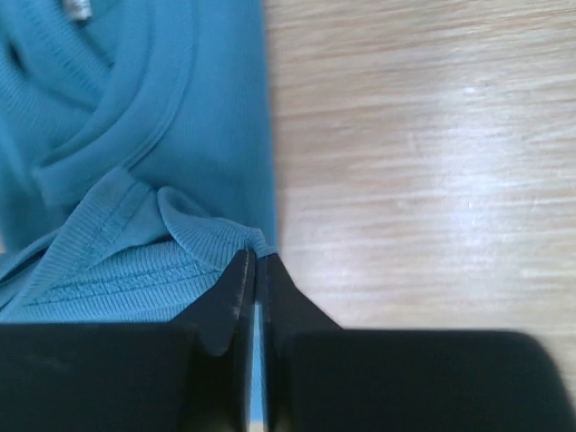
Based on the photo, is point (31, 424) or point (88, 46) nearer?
point (31, 424)

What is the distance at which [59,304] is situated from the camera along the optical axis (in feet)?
0.534

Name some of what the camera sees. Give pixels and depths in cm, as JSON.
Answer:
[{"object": "cloth", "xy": [118, 140], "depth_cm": 18.9}]

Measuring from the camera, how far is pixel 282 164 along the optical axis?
209 mm

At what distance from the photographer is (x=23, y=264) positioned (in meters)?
0.160

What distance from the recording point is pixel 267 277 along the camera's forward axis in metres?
0.114

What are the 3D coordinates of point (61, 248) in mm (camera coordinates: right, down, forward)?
(-83, 12, 155)

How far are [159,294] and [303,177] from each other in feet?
0.284

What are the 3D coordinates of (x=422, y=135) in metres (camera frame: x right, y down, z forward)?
(0.060, -0.036, 0.197)

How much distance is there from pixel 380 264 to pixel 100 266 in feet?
0.429

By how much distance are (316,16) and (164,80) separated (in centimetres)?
7.1

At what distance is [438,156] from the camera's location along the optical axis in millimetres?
200

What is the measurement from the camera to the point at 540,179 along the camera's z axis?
0.650ft

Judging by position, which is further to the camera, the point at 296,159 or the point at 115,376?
the point at 296,159

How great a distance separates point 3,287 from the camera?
15.8 centimetres

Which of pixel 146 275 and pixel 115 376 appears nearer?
pixel 115 376

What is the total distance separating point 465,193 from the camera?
0.669 feet

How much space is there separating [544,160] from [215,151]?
0.475ft
